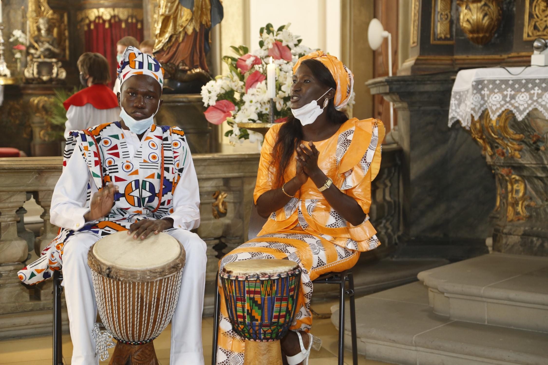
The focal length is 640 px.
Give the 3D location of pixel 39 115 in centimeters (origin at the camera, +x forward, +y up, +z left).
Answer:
(1348, 142, 496)

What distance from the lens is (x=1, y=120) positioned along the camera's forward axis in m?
13.6

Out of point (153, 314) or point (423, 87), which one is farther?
point (423, 87)

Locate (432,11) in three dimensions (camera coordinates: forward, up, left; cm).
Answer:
(564, 151, -141)

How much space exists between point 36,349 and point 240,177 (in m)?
1.76

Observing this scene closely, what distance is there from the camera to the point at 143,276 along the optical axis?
2543 millimetres

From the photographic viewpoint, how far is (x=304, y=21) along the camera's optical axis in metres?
8.89

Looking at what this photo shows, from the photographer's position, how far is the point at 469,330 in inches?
147

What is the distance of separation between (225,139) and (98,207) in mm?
7042

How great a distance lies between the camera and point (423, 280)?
430 cm

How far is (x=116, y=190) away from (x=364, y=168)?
118 centimetres

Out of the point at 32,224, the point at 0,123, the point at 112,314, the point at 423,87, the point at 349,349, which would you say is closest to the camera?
the point at 112,314

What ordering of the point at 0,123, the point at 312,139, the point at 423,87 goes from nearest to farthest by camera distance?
the point at 312,139 → the point at 423,87 → the point at 0,123

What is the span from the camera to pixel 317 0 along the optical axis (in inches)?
349

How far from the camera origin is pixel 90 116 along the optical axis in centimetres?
580

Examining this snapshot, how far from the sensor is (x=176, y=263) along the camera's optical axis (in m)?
2.62

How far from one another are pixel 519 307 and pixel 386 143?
263cm

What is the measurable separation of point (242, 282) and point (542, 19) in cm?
360

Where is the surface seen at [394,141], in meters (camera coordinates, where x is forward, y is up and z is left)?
(6.02, 0.38, -1.14)

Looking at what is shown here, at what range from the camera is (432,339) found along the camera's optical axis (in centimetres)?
358

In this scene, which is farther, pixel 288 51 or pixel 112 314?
pixel 288 51

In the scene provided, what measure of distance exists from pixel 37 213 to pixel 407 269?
16.8 feet

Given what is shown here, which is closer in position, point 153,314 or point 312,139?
point 153,314
